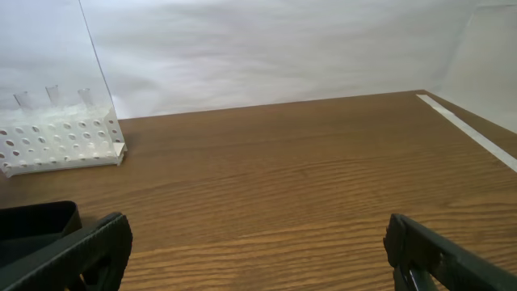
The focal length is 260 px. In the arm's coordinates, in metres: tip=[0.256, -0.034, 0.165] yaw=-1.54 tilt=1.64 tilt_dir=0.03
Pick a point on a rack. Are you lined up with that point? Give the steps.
Rack: at (60, 140)
Spot straight below the gripper: below the image
Gap right in the image: about -0.337 m
Gap up in the image: about 0.272 m
Image right, in the arm's axes = (cos(yaw), sin(yaw)) = (cos(-1.54), sin(-1.54)) = (0.031, -1.000)
Image up, in the arm's axes = (-sin(yaw), cos(yaw)) = (1.000, 0.031)
Move = gap right * image right + gap up * image up = -0.337 * (0.031, -1.000) + 0.272 * (1.000, 0.031) = (0.262, 0.345) m
Target = tip + move = (0.256, -0.034) + (0.262, 0.345) = (0.518, 0.311) m
Distance to move = sqrt(0.262^2 + 0.345^2) = 0.433 m
Lined up (within 0.02 m)? 0.433 >= 0.02, so no
